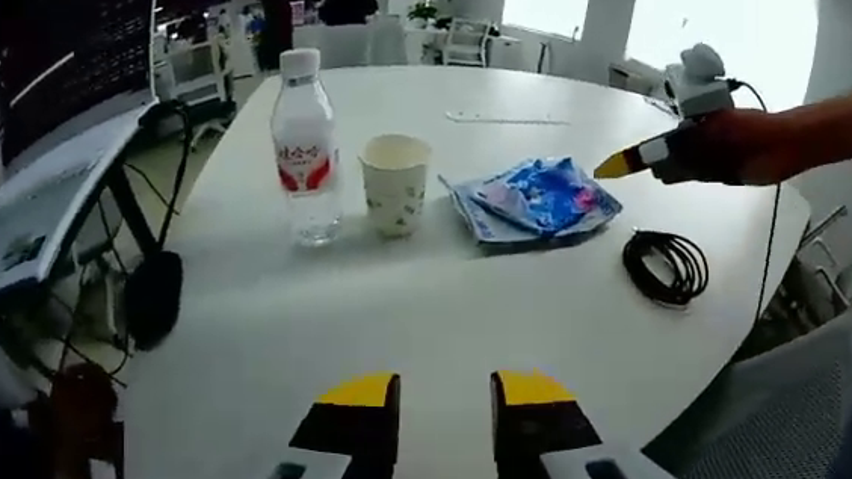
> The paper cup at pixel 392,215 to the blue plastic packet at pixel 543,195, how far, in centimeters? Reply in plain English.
The paper cup at pixel 392,215 and the blue plastic packet at pixel 543,195 are 17.8 cm apart.
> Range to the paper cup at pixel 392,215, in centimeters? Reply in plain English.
Along the camera's viewing axis, the paper cup at pixel 392,215 is 28.8 cm out.
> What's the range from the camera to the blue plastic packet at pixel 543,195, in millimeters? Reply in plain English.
The blue plastic packet at pixel 543,195 lies at roughly 357 mm from the camera.
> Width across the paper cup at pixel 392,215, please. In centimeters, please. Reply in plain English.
The paper cup at pixel 392,215 has a width of 5.3 cm.
